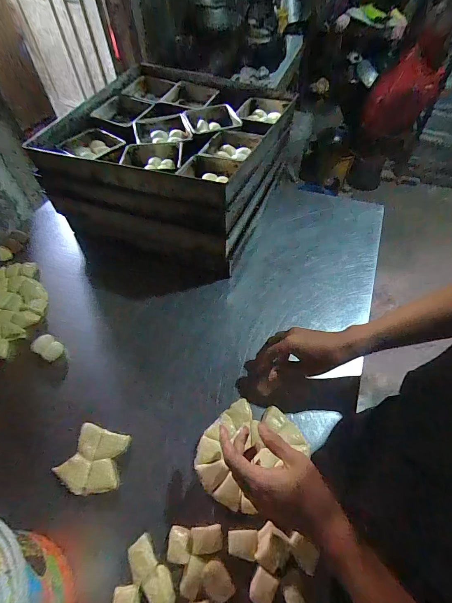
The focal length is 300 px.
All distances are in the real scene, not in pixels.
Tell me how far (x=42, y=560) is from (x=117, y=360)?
292mm

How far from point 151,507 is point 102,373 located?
0.775 feet

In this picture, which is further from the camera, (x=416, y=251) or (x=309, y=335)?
(x=416, y=251)

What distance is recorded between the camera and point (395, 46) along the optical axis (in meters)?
2.059

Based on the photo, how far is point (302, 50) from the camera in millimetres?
1953

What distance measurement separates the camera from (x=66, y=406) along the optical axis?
0.504 m

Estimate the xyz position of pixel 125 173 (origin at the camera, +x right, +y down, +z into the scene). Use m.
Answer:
(-0.183, -0.233, 0.555)

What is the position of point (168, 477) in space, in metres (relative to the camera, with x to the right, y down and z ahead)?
(-0.086, 0.260, 0.439)

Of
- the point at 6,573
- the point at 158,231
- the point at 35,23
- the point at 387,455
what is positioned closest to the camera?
the point at 6,573

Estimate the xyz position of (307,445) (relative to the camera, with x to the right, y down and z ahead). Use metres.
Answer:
(0.124, 0.218, 0.452)

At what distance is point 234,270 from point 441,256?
183.7 cm

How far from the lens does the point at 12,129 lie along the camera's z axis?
1037mm

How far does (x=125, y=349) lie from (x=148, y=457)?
20.3cm

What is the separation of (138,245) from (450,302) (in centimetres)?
59.2

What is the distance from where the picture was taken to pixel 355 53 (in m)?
2.127

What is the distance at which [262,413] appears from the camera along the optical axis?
0.488 metres

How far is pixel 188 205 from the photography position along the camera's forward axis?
0.562 meters

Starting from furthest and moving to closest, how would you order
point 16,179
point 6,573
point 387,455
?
point 16,179 > point 387,455 > point 6,573

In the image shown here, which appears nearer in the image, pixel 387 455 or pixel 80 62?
pixel 387 455

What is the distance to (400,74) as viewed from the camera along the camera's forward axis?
2189 mm

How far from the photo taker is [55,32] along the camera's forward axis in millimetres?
1703

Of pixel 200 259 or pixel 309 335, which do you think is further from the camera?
pixel 200 259

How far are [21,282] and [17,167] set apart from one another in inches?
26.31
